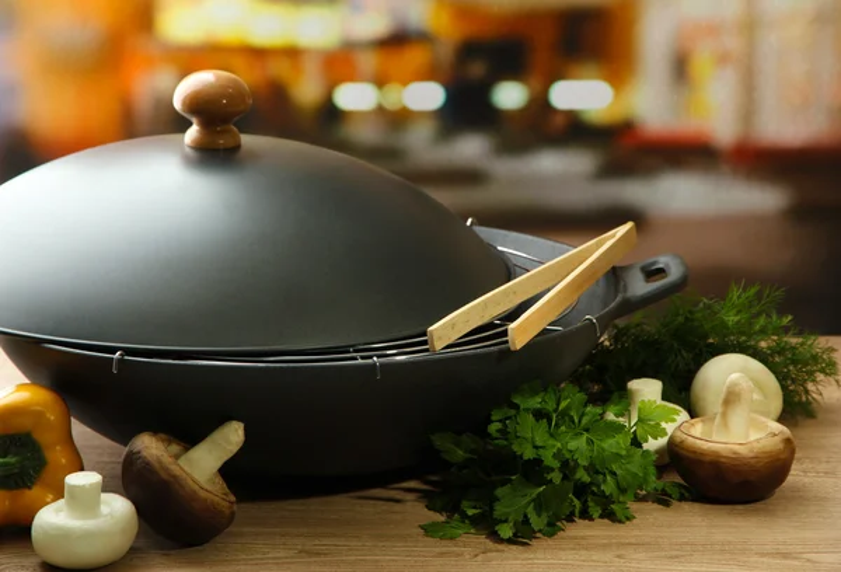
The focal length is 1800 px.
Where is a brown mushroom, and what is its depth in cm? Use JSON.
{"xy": [733, 449], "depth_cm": 90.1}
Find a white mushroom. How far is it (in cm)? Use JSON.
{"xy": [719, 376], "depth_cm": 100.8}
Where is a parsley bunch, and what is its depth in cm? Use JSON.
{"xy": [548, 467], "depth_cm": 88.3}
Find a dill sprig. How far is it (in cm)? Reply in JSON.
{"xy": [711, 339], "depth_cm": 107.7}
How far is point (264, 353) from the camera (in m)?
0.866
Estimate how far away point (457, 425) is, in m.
0.897
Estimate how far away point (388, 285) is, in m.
0.901
